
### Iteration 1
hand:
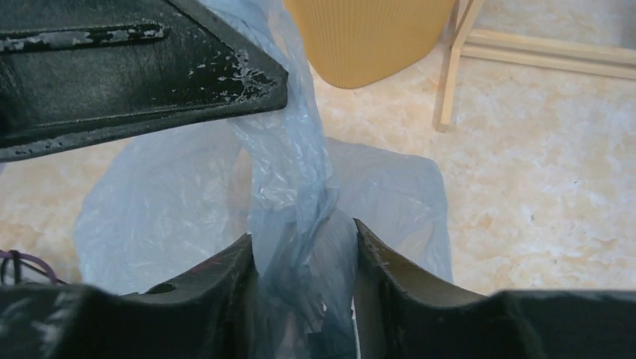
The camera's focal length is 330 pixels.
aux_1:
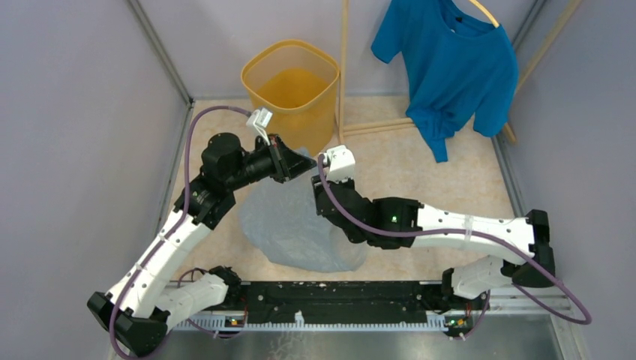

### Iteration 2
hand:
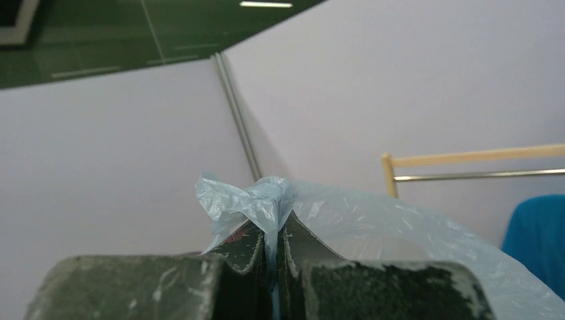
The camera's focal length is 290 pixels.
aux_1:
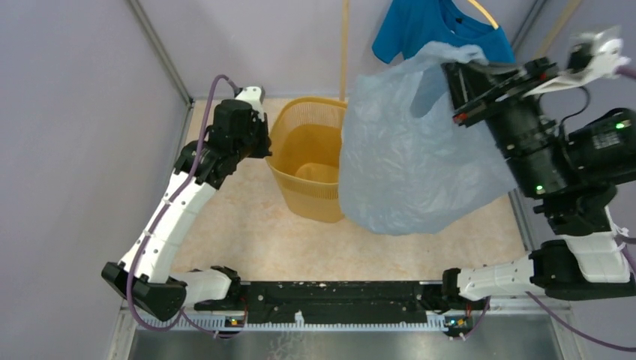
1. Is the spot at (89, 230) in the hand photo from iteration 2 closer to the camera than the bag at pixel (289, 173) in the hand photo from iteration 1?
no
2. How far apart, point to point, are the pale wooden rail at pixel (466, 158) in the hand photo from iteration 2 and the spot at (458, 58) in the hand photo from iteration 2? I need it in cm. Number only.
26.4
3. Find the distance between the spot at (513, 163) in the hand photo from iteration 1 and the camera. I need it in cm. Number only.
42.5
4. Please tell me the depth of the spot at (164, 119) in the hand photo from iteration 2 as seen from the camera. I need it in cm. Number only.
86.9
